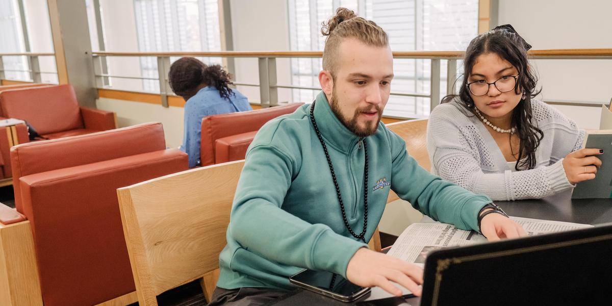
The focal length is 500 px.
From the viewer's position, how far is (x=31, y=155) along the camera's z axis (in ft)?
6.49

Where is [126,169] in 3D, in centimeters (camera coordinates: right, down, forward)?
(-74, 7, 207)

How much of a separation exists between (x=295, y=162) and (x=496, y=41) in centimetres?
80

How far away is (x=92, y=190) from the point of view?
6.56 ft

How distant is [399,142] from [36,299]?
1576 millimetres

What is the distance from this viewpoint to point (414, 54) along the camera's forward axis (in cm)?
307

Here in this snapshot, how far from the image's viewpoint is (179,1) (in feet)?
29.0

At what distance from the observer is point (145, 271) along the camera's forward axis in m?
1.08

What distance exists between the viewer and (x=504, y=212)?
1.23 metres

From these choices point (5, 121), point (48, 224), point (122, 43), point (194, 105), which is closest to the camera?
point (48, 224)

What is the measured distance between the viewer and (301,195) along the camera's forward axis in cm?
112

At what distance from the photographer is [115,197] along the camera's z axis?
2.08 m

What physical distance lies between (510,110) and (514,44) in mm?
202

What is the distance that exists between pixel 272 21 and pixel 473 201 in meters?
6.54

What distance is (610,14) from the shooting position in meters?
4.12

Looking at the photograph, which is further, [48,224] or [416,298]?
[48,224]

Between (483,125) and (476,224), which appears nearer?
(476,224)

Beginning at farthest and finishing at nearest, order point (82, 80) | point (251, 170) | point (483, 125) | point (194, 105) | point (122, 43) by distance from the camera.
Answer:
point (122, 43) > point (82, 80) > point (194, 105) > point (483, 125) > point (251, 170)

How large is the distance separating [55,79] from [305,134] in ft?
37.0

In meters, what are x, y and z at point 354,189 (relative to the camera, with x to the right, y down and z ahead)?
(0.12, 0.09, 1.19)

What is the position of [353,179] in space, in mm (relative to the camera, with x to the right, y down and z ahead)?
(112, 62, 1194)

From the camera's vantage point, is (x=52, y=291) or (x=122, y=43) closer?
(x=52, y=291)

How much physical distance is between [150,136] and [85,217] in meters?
0.49
